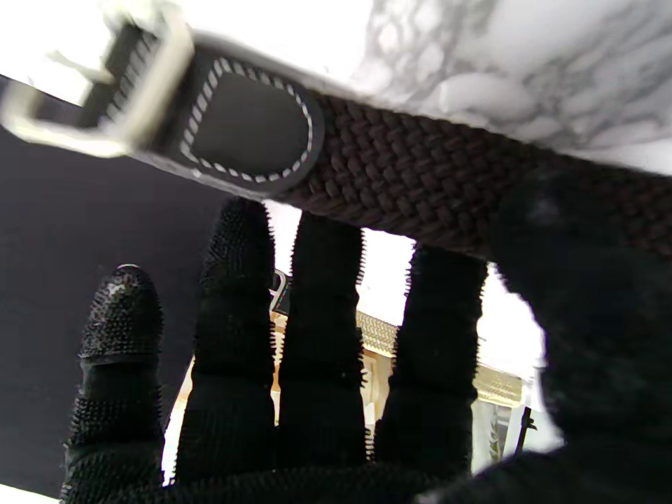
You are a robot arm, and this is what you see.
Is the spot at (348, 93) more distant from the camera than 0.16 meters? No
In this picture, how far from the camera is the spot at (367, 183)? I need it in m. 0.092 meters
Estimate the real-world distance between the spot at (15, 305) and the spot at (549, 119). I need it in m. 0.181 meters
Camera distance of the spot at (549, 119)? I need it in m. 0.095 meters
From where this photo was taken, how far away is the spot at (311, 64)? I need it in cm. 9.8 centimeters
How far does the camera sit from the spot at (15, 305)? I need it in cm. 13.2 centimeters
